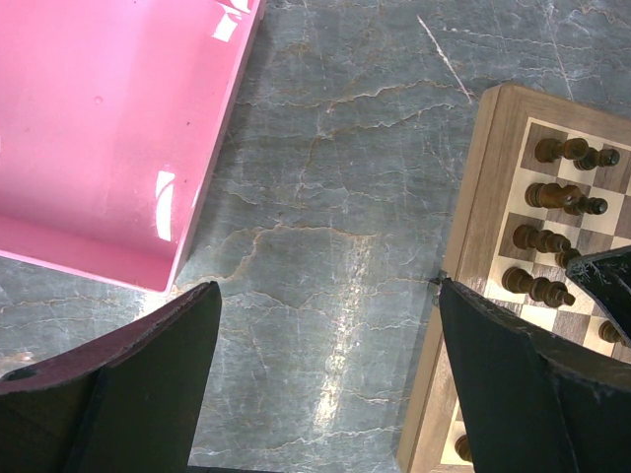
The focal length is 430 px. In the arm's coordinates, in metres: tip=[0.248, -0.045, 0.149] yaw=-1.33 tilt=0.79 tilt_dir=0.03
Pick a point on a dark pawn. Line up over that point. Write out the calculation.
Dark pawn: at (553, 150)
Going straight down, the gripper lands at: (287, 243)
Gap right in the picture ≈ 0.175 m
Gap up in the picture ≈ 0.062 m
Picture right, in the arm's axes = (cos(yaw), sin(yaw)) = (cos(-1.33), sin(-1.33)) = (0.238, -0.971)
Picture up, in the arm's axes = (-sin(yaw), cos(yaw)) = (0.971, 0.238)
Move = gap right × picture right + gap up × picture up = 0.175 × (0.238, -0.971) + 0.062 × (0.971, 0.238) = (0.102, -0.155) m
New position = tip + move = (0.248, -0.045) + (0.102, -0.155) = (0.350, -0.200) m
Length of the move = √(0.102² + (-0.155)²) = 0.186 m
Already lined up (within 0.02 m)? 0.186 ≥ 0.02, so no
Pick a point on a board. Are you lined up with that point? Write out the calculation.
Board: at (524, 115)
Going straight down, the gripper lands at: (287, 243)
Gap right in the picture ≈ 0.154 m
Gap up in the picture ≈ 0.084 m
Picture right, in the arm's axes = (cos(yaw), sin(yaw)) = (cos(-1.33), sin(-1.33)) = (0.238, -0.971)
Picture up, in the arm's axes = (-sin(yaw), cos(yaw)) = (0.971, 0.238)
Move = gap right × picture right + gap up × picture up = 0.154 × (0.238, -0.971) + 0.084 × (0.971, 0.238) = (0.118, -0.130) m
New position = tip + move = (0.248, -0.045) + (0.118, -0.130) = (0.366, -0.175) m
Length of the move = √(0.118² + (-0.130)²) = 0.176 m
Lined up (within 0.02 m)? 0.176 ≥ 0.02, so no
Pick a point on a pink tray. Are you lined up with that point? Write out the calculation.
Pink tray: at (74, 91)
Going straight down, the gripper lands at: (287, 243)
Gap right in the picture ≈ -0.121 m
Gap up in the picture ≈ 0.093 m
Picture right, in the arm's axes = (cos(yaw), sin(yaw)) = (cos(-1.33), sin(-1.33)) = (0.238, -0.971)
Picture up, in the arm's axes = (-sin(yaw), cos(yaw)) = (0.971, 0.238)
Move = gap right × picture right + gap up × picture up = -0.121 × (0.238, -0.971) + 0.093 × (0.971, 0.238) = (0.062, 0.140) m
New position = tip + move = (0.248, -0.045) + (0.062, 0.140) = (0.310, 0.095) m
Length of the move = √(0.062² + 0.140²) = 0.153 m
Lined up (within 0.02 m)? 0.153 ≥ 0.02, so no
